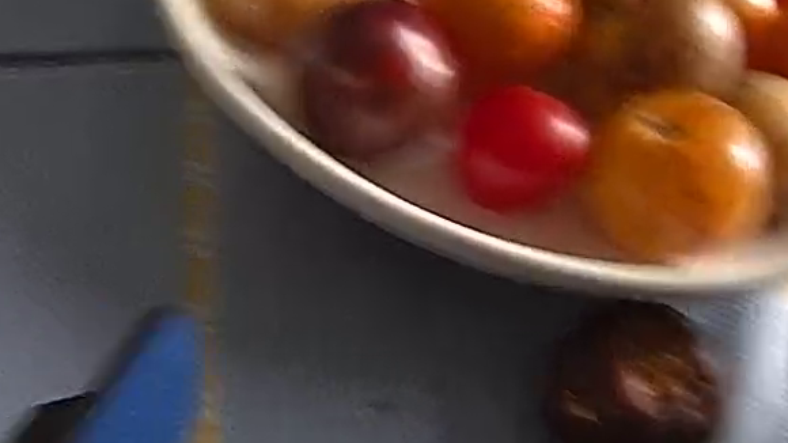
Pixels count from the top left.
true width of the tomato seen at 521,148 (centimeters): 3.0
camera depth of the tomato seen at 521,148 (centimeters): 19.2
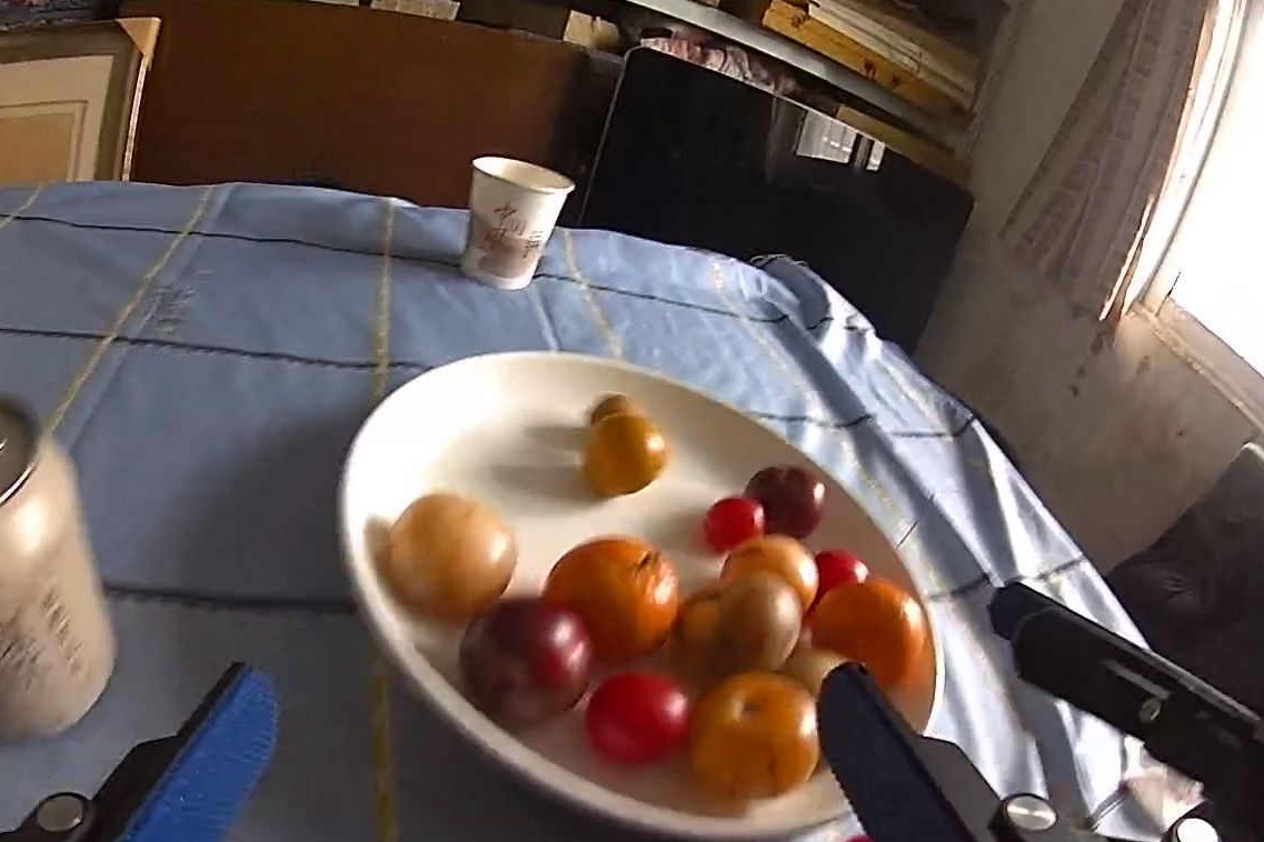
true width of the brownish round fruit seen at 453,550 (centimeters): 4.3
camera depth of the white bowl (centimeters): 31.9
